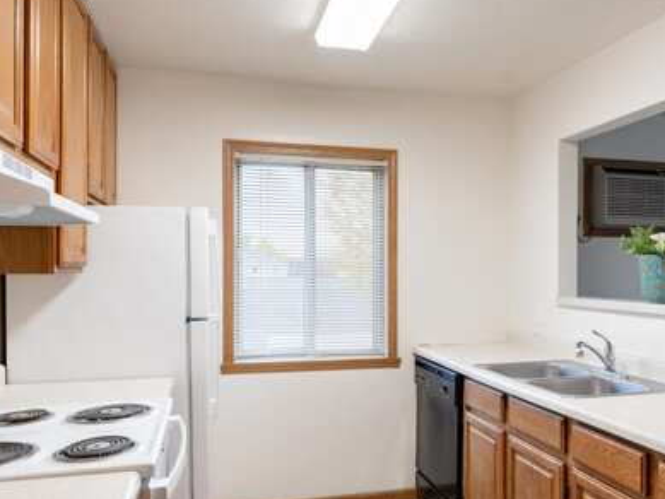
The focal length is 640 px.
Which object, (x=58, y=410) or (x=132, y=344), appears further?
(x=132, y=344)

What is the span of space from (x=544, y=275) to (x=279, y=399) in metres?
1.61

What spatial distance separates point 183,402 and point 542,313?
6.28 ft

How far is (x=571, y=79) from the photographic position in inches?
125

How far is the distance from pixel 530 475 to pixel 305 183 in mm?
2047

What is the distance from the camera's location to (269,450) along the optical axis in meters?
3.57

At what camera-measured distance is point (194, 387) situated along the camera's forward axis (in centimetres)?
281

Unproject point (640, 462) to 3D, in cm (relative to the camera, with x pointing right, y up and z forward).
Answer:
(87, -60, 173)

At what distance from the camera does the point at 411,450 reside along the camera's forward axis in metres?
3.71

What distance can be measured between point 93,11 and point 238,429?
2139mm

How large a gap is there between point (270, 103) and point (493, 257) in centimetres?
157

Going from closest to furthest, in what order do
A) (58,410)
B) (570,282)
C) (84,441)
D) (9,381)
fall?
(84,441), (58,410), (9,381), (570,282)

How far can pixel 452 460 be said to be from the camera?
10.3 feet

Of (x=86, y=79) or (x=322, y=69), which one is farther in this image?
(x=322, y=69)

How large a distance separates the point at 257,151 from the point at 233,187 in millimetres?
236

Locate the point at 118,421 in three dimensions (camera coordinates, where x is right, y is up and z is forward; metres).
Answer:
(-0.67, -0.55, 2.13)

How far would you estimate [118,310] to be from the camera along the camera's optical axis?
2.78m

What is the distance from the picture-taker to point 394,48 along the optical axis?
301 centimetres

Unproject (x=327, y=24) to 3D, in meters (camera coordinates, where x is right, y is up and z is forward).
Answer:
(-0.01, 0.91, 2.63)

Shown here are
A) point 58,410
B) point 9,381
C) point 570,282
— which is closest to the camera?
point 58,410

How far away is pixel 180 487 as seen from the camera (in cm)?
276

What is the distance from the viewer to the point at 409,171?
3.75 metres

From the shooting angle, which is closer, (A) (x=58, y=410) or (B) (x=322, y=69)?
(A) (x=58, y=410)
